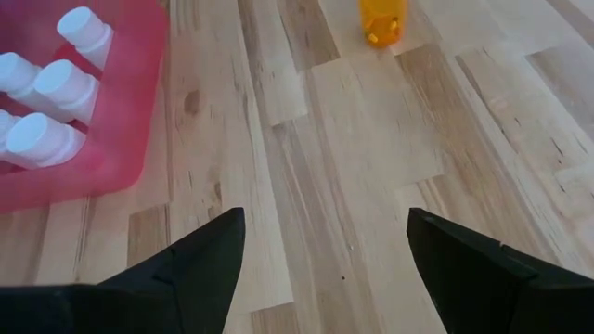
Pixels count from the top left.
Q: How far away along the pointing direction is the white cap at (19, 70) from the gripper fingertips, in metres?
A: 0.194 metres
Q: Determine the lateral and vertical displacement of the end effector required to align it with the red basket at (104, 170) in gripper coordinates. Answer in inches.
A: Left by 6.8 inches and down by 1.2 inches
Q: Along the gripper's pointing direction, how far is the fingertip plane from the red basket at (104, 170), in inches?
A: 5.2 inches
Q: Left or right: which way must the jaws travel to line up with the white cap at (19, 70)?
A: Left
